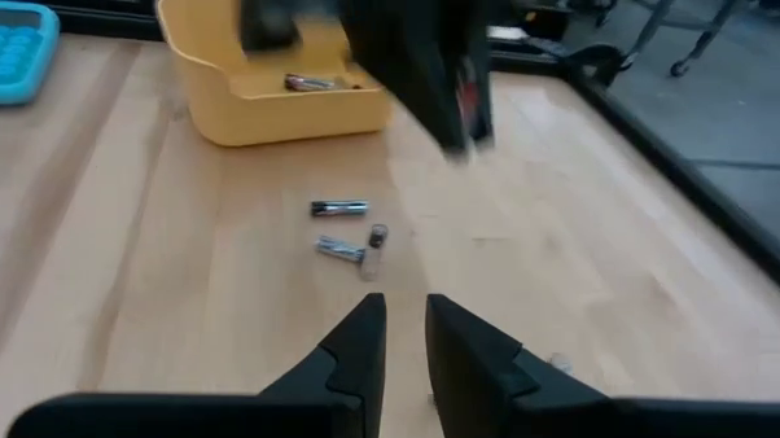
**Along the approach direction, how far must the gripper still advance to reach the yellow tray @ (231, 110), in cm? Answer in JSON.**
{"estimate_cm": 22.9}

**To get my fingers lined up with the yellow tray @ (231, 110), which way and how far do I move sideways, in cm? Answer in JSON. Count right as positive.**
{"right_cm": -11.3}

